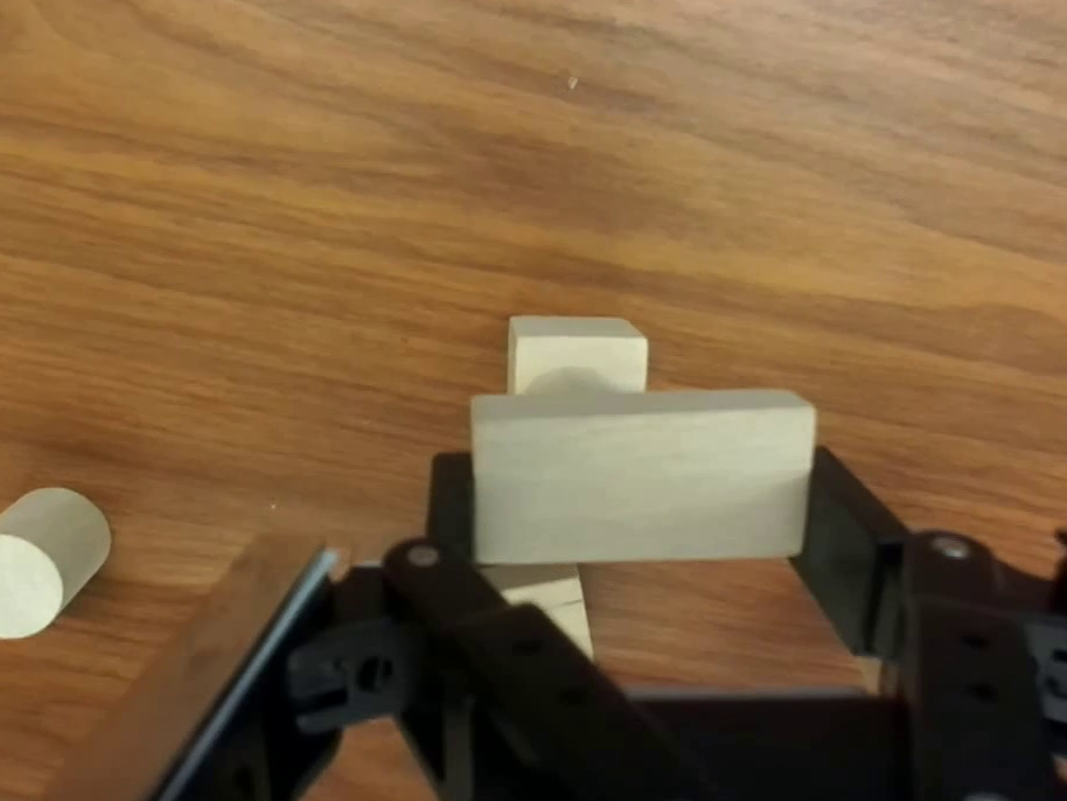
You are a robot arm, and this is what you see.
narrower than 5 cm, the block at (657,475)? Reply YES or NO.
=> YES.
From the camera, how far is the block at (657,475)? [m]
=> 0.151 m or so.
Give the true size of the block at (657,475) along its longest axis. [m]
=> 0.059 m.
